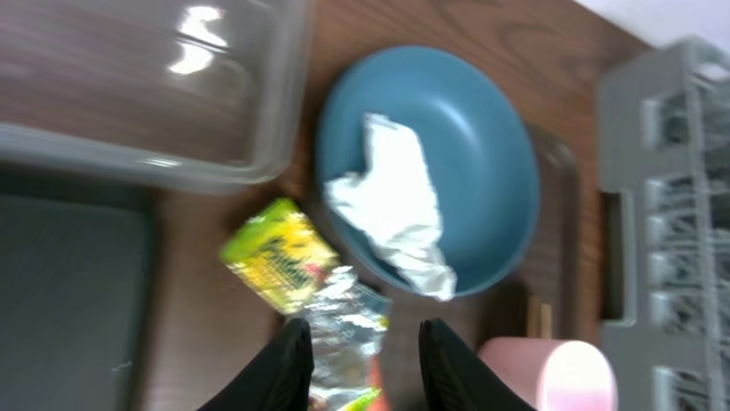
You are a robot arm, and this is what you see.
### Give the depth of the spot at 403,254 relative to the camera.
11.2 inches

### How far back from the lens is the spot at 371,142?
11.5 inches

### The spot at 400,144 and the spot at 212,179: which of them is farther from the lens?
The spot at 400,144

